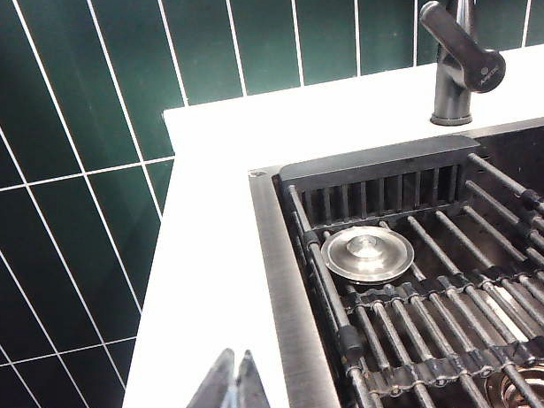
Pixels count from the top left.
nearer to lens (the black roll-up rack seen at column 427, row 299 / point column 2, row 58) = the black roll-up rack seen at column 427, row 299
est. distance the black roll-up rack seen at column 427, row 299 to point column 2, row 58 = 52.5 centimeters
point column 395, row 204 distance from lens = 44.0 centimeters
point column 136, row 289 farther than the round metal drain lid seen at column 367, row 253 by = 26.3 centimeters
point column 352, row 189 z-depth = 42.7 centimeters
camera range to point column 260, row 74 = 51.6 centimeters
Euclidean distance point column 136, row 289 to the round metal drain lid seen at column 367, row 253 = 40.9 centimeters
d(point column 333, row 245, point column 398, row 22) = 30.8 centimeters
